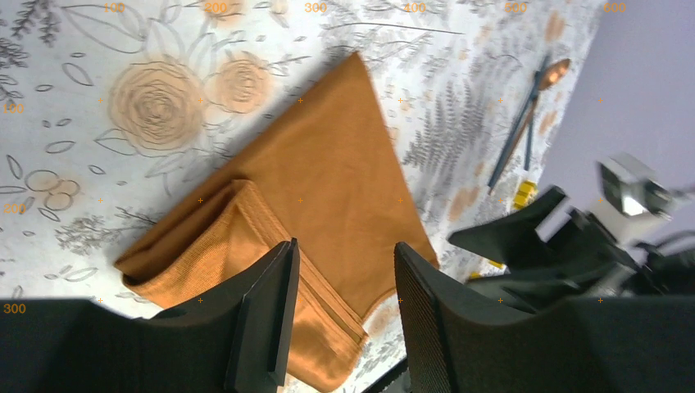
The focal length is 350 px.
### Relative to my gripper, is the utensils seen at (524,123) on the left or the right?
right

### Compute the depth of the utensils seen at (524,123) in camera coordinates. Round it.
50 centimetres

